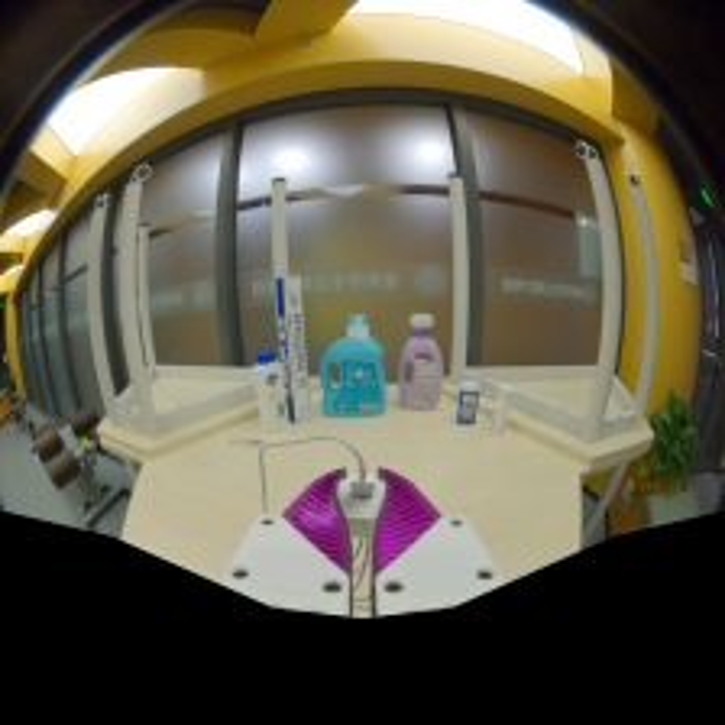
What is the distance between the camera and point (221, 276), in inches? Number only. 40.2
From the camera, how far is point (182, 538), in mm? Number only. 318
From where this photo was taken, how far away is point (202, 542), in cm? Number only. 32.4
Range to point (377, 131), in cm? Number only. 87.5
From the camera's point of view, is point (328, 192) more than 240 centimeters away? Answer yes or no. no
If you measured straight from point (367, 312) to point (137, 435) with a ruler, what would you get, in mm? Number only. 916
